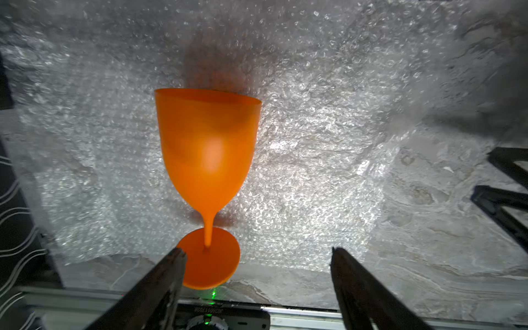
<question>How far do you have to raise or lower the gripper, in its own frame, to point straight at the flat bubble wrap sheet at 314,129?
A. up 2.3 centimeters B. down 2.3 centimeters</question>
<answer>A. up 2.3 centimeters</answer>
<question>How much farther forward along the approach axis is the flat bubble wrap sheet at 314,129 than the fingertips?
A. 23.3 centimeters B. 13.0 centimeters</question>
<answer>B. 13.0 centimeters</answer>
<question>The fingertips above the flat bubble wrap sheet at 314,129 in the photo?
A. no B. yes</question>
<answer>A. no</answer>
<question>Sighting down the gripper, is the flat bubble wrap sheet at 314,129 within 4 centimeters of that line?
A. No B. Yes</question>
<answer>A. No</answer>
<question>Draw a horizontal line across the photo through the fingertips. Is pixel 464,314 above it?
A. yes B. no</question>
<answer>B. no</answer>
